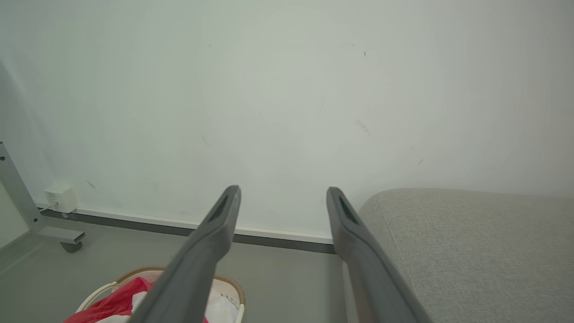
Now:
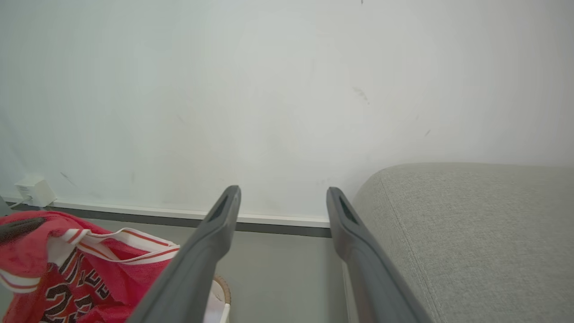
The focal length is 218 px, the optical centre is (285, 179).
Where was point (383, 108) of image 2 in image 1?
[381, 139]
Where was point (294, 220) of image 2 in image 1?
[299, 235]
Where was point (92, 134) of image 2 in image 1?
[123, 150]
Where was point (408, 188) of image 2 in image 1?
[400, 209]
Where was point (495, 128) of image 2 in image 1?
[480, 160]
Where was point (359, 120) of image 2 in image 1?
[361, 149]
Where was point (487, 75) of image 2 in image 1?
[471, 115]
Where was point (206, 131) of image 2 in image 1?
[226, 152]
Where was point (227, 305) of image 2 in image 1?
[242, 305]
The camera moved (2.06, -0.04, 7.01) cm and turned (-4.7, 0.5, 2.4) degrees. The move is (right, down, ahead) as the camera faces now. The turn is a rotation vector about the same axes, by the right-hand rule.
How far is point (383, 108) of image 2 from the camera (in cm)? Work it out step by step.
Match in image 1: (381, 139)
Lens distortion: small
Corrected for the turn = (381, 139) rotated by (4.7, -0.5, -2.4) degrees = (378, 116)
Parallax in y = 116 − 108 = 8 px, too small to triangulate
Depth ≈ 46.7 cm
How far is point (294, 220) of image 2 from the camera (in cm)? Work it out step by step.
Match in image 1: (299, 235)
Lens distortion: small
Corrected for the turn = (299, 235) rotated by (4.7, -0.5, -2.4) degrees = (299, 216)
Parallax in x = 299 − 294 = 5 px, too small to triangulate
Depth ≈ 65.8 cm
